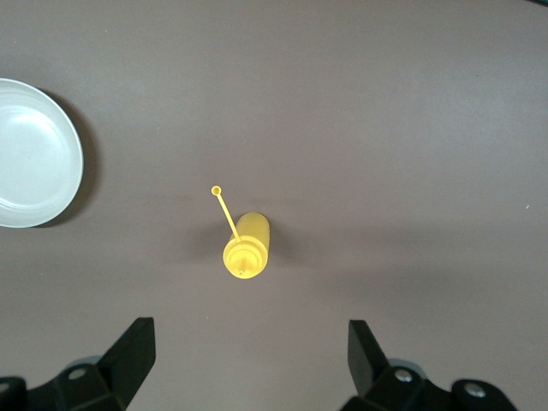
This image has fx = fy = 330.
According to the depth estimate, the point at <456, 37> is 450 mm from the camera.
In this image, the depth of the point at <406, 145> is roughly 472 mm.
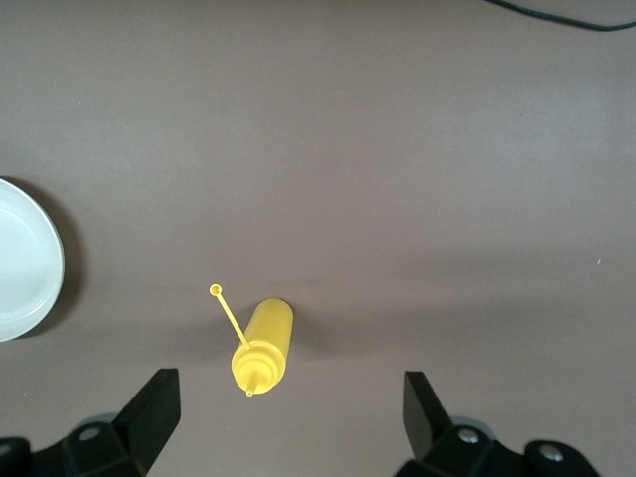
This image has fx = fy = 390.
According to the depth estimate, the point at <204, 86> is 438 mm from the camera.
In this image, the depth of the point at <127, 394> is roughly 482 mm.
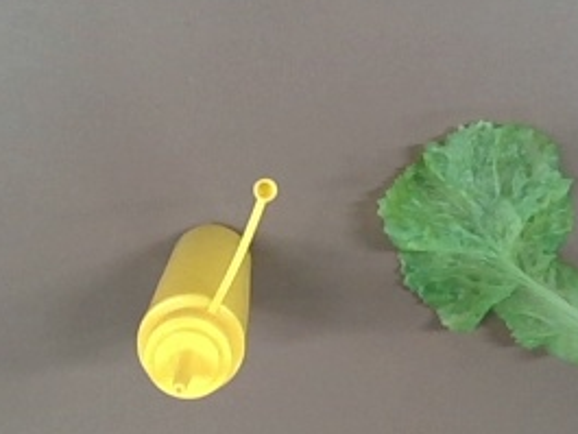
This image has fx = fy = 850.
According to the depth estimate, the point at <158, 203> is 500 mm from the camera.
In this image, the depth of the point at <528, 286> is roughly 491 mm.
